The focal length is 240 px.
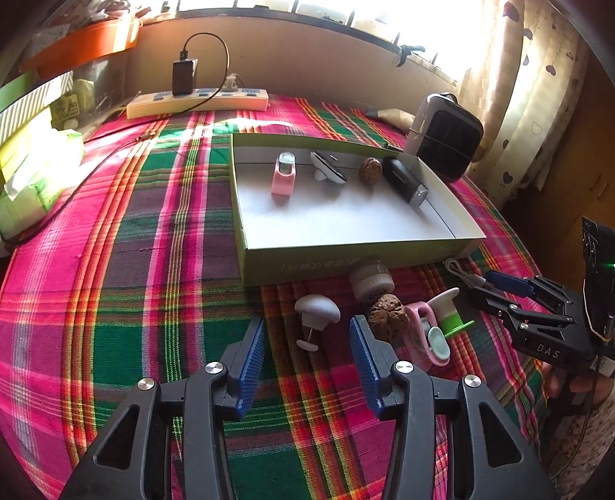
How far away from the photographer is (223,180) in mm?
197

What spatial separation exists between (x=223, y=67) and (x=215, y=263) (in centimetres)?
51.9

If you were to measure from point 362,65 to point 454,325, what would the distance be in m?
0.62

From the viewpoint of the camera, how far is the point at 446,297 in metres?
0.14

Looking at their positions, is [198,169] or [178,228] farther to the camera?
[198,169]

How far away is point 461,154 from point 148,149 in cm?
42.7

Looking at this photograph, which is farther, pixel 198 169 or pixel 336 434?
pixel 198 169

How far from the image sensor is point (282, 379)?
4.50 inches

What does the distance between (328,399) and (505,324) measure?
0.15m

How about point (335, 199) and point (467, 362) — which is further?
point (335, 199)

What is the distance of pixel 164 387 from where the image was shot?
6.6cm

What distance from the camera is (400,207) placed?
239 millimetres

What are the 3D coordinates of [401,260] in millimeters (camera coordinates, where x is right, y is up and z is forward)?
(71, 1, 170)

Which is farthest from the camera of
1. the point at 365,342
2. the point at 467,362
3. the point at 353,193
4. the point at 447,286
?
the point at 353,193

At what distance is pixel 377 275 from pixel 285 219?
8.5cm

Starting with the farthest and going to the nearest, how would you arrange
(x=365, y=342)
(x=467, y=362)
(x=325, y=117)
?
(x=325, y=117), (x=467, y=362), (x=365, y=342)

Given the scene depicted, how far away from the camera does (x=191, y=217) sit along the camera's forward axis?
0.535 feet

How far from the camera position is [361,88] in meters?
0.49

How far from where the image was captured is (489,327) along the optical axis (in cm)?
17.1

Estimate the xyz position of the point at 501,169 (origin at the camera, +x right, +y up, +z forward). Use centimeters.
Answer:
(75.0, 35.5, 63.2)

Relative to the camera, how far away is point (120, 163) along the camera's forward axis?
0.604ft

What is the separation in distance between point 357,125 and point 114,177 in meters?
0.42

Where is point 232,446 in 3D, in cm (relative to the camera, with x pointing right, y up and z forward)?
(-3.7, -9.1, 8.6)
